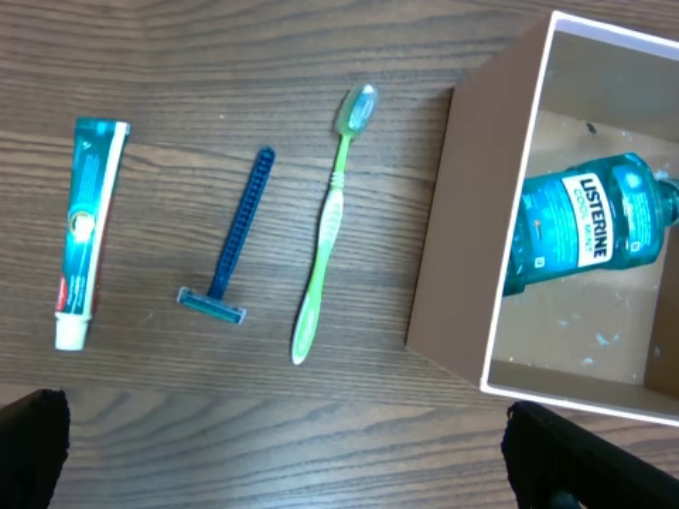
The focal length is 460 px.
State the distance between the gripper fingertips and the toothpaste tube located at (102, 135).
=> 24.8 cm
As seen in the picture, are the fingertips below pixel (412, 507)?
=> no
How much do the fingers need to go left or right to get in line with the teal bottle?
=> right: 19.7 cm
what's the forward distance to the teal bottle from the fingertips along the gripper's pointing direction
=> 19.7 cm
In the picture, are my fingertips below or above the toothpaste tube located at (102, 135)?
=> below
